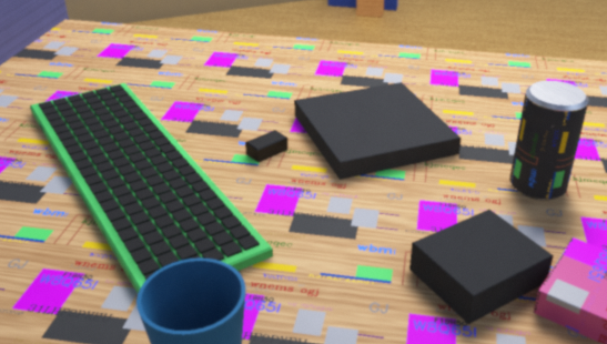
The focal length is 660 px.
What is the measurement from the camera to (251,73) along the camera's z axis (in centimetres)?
102.3

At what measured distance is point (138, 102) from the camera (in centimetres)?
91.7

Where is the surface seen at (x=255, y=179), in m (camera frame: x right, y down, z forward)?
(-0.056, 0.008, 0.784)

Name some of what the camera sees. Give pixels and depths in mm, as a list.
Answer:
- box [587,290]: 581 mm
- can [547,139]: 694 mm
- keyboard [144,185]: 746 mm

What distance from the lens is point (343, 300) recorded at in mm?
617

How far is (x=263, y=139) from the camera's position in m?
0.821

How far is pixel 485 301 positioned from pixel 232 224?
262 millimetres

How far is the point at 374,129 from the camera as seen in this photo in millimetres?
828

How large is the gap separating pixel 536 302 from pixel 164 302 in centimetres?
32.4

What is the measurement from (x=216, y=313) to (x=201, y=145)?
352 mm

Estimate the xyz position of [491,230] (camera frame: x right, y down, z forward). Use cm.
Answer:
(18.3, 5.7, 64.2)

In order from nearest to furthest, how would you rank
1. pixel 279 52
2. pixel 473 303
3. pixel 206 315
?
pixel 206 315
pixel 473 303
pixel 279 52

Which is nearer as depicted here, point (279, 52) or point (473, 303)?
point (473, 303)

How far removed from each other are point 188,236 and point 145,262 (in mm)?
52

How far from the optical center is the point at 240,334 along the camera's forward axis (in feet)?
1.616

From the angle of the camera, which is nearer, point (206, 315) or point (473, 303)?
point (206, 315)

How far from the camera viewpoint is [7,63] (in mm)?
1058

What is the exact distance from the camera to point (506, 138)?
2.807 feet
